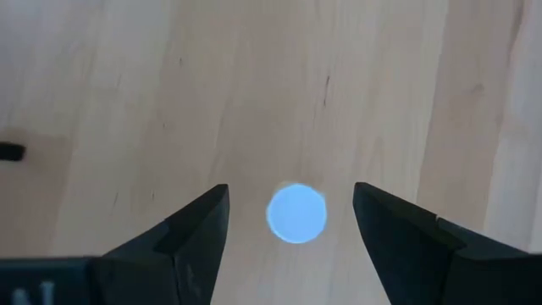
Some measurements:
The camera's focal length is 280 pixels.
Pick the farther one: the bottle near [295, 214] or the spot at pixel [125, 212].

the spot at pixel [125, 212]

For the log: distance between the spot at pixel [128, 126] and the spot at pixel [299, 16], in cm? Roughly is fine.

14 centimetres

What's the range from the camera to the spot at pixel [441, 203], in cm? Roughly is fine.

18 centimetres

